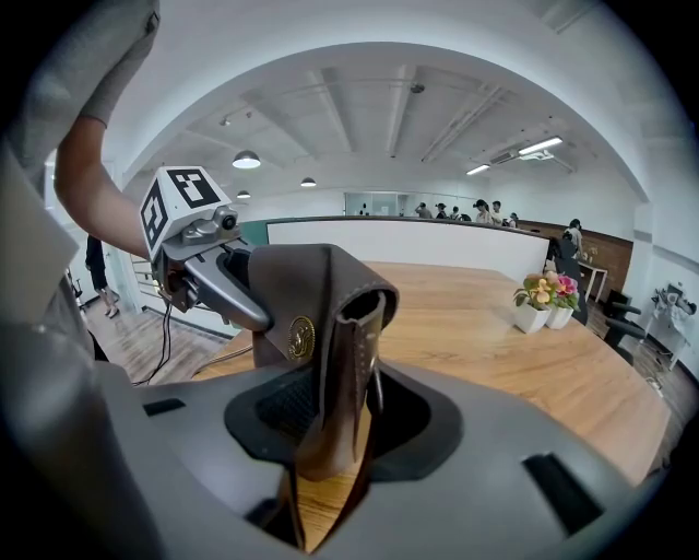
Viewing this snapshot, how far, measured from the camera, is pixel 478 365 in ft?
0.757

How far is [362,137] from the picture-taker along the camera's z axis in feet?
13.668

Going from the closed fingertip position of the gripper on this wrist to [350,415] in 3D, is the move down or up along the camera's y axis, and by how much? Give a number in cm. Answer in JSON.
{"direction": "down", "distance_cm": 3.4}

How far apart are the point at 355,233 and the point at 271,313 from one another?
814 millimetres

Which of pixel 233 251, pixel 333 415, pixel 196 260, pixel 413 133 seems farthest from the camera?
pixel 413 133

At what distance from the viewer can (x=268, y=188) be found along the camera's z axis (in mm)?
5375

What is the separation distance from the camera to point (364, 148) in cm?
466.2

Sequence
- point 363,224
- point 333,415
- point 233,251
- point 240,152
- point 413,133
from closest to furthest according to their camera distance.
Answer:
point 333,415
point 233,251
point 363,224
point 240,152
point 413,133

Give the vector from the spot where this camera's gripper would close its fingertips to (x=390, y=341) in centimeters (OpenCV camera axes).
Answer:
(8.7, 7.6, 20.4)

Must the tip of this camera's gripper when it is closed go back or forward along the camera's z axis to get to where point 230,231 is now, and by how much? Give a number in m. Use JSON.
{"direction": "forward", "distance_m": 0.065}

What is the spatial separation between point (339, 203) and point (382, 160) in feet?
6.871

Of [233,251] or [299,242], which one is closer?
[233,251]

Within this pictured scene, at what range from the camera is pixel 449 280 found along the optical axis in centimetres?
63.5

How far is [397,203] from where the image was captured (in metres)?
5.194

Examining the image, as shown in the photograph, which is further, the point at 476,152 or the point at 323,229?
the point at 476,152

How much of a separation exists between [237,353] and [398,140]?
19.987 ft

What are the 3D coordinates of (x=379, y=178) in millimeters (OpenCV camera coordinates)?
(979, -3269, 5010)

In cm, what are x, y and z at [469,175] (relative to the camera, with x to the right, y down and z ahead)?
(414.5, -353.0, 449.9)

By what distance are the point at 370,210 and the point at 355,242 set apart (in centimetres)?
495.4

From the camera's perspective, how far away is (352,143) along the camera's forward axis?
4490 mm

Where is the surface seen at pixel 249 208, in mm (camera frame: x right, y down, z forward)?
(-3976, -2705, 5684)

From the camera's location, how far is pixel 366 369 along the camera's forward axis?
3.32 inches

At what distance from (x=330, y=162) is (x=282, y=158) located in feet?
5.593

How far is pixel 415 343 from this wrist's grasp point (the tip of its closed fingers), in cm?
25.0

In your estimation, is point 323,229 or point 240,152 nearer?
point 323,229

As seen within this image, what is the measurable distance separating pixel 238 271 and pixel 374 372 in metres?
0.178

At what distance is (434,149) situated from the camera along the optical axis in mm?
4101
